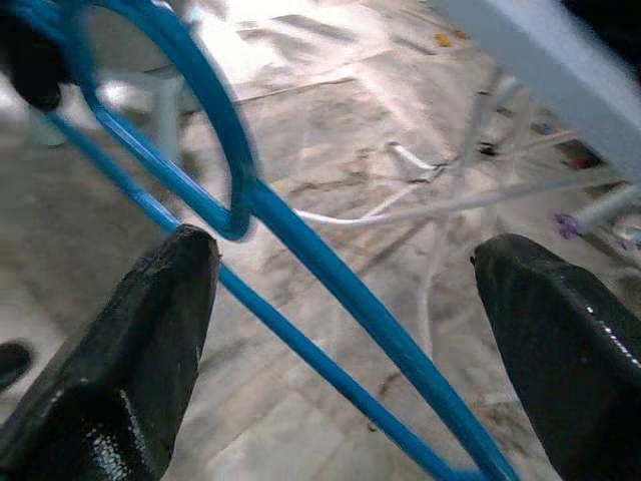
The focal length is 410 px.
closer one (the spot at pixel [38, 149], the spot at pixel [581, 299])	the spot at pixel [581, 299]
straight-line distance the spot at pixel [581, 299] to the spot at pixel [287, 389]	0.85 meters
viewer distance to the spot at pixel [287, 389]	0.86 meters
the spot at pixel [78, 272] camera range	0.83 meters
